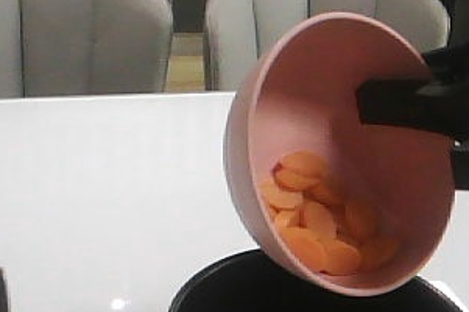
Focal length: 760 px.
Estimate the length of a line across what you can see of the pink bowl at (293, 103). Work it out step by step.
True size ~ 13.1 cm
Edges: (297, 27), (379, 292)
Size in the image = sqrt((379 - 297)**2 + (292 - 27)**2) = 277 px
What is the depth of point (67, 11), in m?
1.342
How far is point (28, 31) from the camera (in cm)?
135.2
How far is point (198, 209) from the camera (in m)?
0.696
